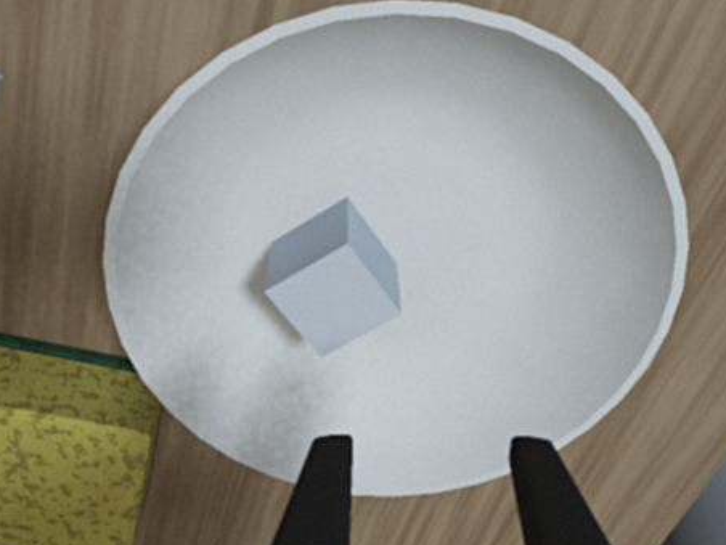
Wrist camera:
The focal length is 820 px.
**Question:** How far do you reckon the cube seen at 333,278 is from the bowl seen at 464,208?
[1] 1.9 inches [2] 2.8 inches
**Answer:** 1

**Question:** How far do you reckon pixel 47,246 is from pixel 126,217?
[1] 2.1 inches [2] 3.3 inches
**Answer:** 1

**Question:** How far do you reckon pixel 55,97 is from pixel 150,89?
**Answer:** 1.1 inches.

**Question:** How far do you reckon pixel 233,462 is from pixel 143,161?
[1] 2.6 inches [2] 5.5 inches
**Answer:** 2

